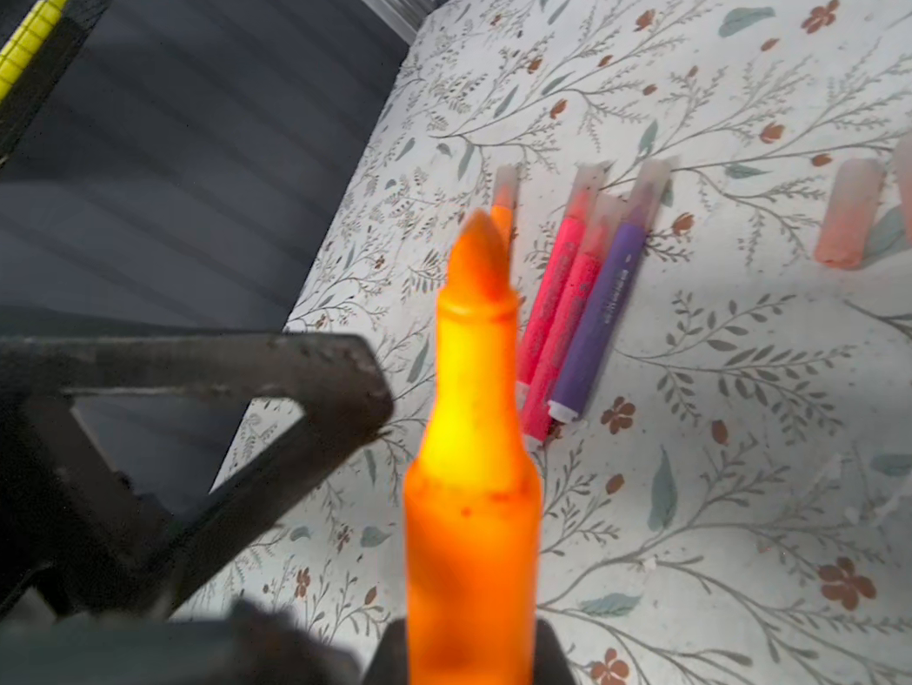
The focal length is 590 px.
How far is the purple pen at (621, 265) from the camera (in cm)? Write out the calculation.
Actual span ≈ 13.6 cm
Edge pixels: (561, 420), (662, 160)
Span in pixels = √((662 - 561)² + (420 - 160)²) = 279 px
Depth = focal length · actual span / span in pixels = 590 · 13.6 / 279 = 28.8 cm
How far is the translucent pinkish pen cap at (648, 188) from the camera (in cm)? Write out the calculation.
Actual span ≈ 3.7 cm
Edge pixels: (635, 225), (659, 159)
Span in pixels = √((659 - 635)² + (225 - 159)²) = 70 px
Depth = focal length · actual span / span in pixels = 590 · 3.7 / 70 = 31.2 cm
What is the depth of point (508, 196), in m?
0.397
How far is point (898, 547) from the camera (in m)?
0.171
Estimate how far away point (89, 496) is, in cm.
10.5
